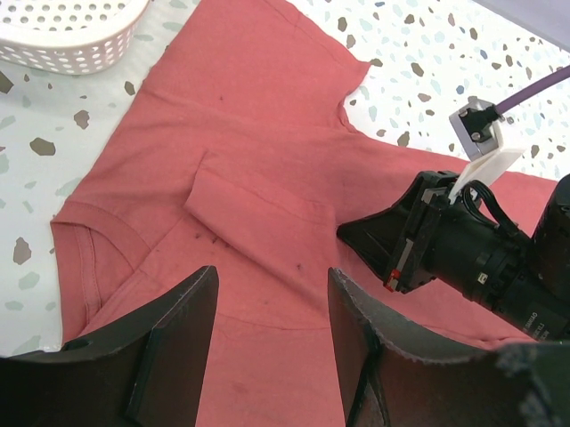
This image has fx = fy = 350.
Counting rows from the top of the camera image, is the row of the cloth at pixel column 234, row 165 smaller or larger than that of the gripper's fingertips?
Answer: smaller
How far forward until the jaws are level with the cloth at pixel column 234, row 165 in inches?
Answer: 7.1
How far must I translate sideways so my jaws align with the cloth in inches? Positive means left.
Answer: 1.8
